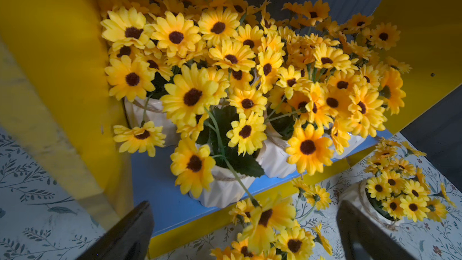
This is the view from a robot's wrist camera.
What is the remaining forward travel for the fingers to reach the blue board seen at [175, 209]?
around 3.0 inches

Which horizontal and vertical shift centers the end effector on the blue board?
3.0 inches to the left; 4.2 inches down

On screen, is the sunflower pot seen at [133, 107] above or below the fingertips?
above

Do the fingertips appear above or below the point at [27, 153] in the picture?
below

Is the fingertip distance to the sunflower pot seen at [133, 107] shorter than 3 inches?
no

